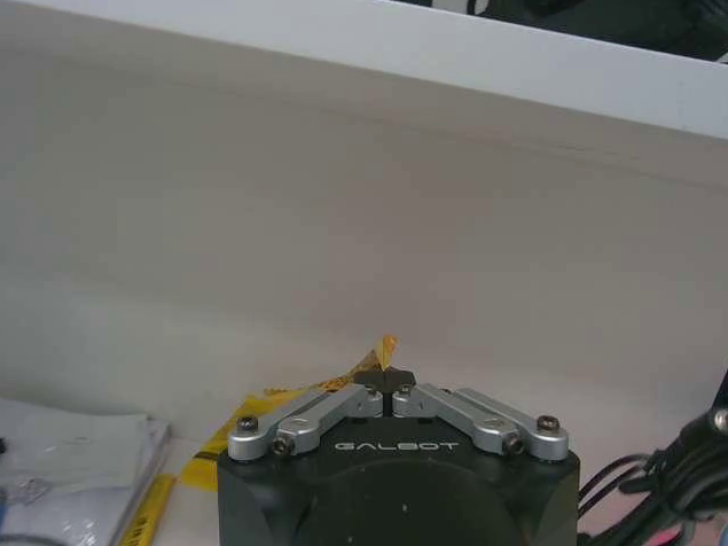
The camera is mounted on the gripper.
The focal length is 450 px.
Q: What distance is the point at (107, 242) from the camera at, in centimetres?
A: 41.8 centimetres.
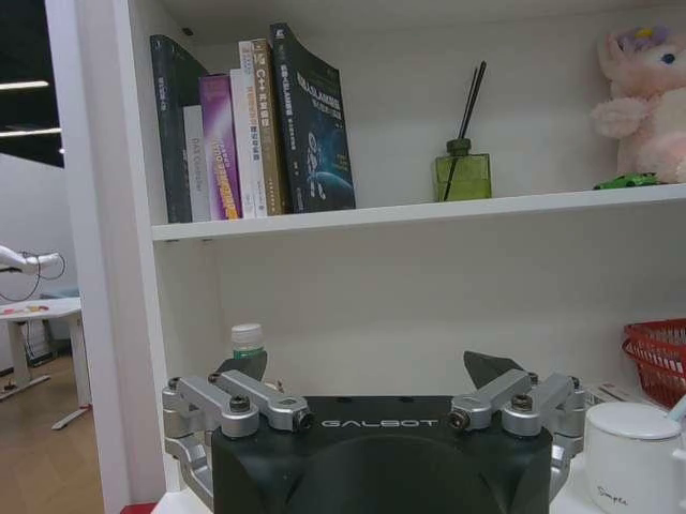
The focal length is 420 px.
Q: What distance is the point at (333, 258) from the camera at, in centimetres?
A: 75.7 centimetres.
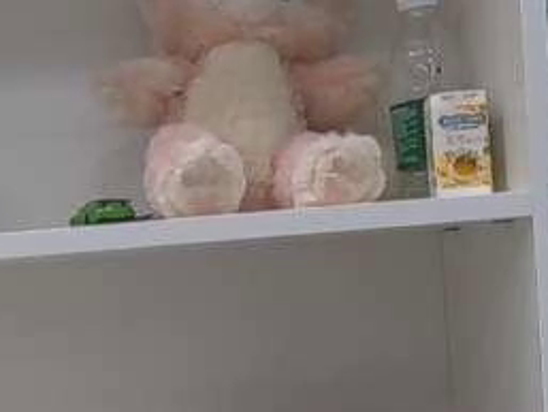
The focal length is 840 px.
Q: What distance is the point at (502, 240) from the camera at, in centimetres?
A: 67.1 centimetres.
